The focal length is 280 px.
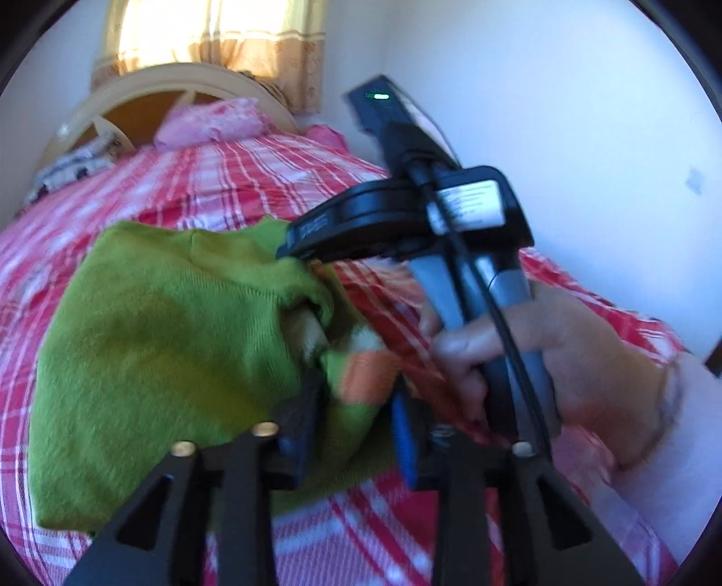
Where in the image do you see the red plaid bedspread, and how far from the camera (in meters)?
(253, 180), 0.504 meters

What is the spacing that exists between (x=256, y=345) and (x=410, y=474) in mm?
79

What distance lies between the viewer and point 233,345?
0.11 m

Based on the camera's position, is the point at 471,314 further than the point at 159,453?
Yes

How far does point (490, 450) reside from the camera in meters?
0.07

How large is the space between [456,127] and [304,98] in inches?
37.73

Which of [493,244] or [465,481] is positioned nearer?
[465,481]

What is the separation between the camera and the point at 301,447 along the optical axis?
0.234 ft

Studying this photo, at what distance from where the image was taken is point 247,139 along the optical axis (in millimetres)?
1003

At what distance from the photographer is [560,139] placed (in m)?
0.75

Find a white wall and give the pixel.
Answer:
[563, 112]

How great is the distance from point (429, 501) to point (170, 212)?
478 millimetres

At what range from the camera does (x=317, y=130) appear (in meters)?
1.43

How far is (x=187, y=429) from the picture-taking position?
0.09m

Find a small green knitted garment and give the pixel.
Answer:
(149, 360)

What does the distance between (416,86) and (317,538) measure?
1.98 metres

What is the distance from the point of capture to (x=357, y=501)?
0.395ft

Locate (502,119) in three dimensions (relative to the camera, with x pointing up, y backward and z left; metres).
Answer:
(0.907, -0.955, -0.716)

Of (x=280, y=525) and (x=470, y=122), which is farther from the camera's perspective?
(x=470, y=122)

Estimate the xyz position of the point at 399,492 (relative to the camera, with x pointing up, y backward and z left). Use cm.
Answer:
(-10.1, -12.6, -2.5)
